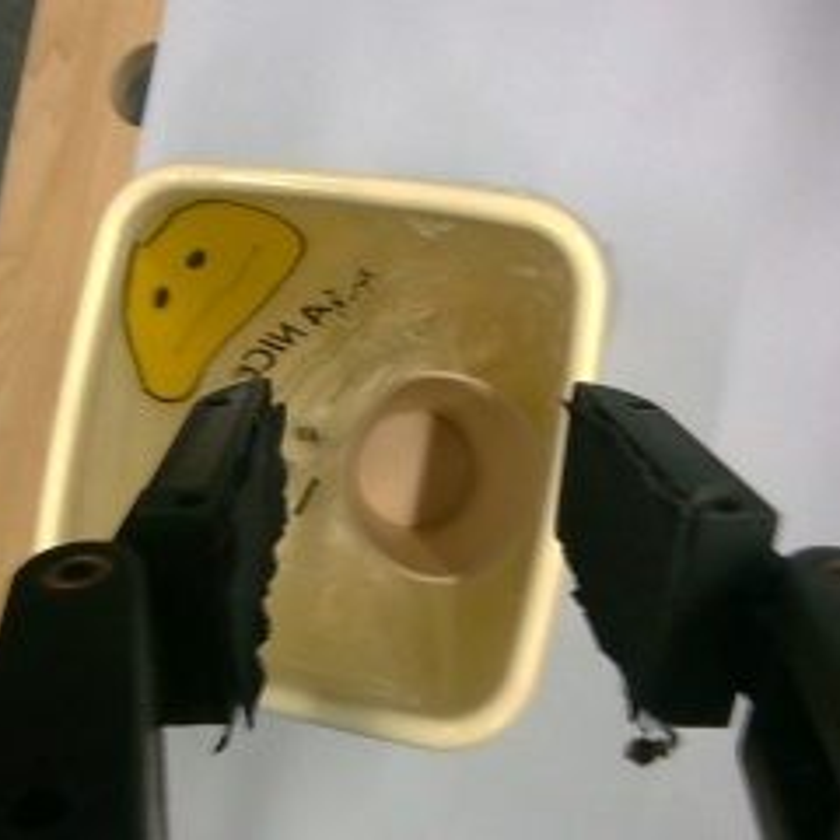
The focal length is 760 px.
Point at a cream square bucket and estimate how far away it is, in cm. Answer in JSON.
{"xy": [404, 295], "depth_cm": 30.4}
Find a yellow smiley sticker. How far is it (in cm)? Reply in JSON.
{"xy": [211, 264], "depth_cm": 27.8}
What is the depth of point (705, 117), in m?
0.342
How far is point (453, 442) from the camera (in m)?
0.339
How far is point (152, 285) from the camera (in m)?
0.268
